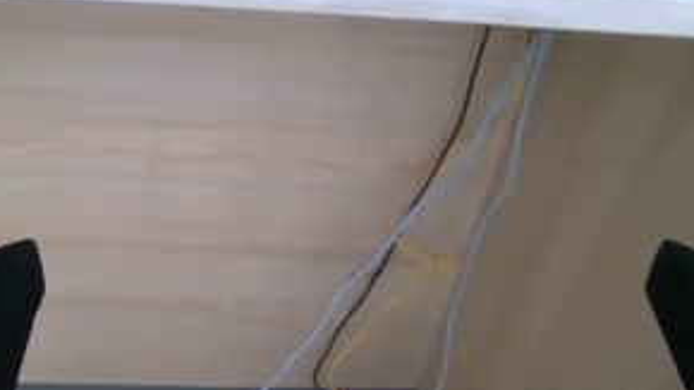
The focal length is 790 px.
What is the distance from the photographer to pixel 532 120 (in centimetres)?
86.9

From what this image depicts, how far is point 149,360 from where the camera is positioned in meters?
1.167

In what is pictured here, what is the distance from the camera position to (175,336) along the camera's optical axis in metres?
1.138

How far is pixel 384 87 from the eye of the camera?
2.937 feet

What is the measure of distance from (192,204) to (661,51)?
55.6 centimetres

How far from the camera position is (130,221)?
3.249 feet

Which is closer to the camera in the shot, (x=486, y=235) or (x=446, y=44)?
(x=446, y=44)

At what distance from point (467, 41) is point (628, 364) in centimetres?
38.0

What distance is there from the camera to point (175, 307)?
1.095 metres

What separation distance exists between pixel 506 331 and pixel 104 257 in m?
0.516

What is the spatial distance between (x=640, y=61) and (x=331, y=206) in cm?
43.0

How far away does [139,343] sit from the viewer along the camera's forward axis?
3.740 feet

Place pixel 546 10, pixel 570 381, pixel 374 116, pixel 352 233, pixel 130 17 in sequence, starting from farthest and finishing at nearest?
pixel 352 233
pixel 374 116
pixel 130 17
pixel 570 381
pixel 546 10

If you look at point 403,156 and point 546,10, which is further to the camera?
point 403,156

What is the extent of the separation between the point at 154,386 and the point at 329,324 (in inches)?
11.98

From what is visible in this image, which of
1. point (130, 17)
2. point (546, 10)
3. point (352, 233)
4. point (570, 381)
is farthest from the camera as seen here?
point (352, 233)

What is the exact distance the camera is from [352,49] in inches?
34.04

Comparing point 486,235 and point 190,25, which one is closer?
point 190,25

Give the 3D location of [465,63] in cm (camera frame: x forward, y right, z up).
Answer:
(88.4, 12.4, 13.6)

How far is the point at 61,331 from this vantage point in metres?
1.112

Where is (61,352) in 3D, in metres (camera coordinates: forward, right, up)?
(1.139, -0.422, -0.233)

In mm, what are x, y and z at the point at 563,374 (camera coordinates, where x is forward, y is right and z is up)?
(762, 206, -173)

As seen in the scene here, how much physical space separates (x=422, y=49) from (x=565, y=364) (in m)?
0.355
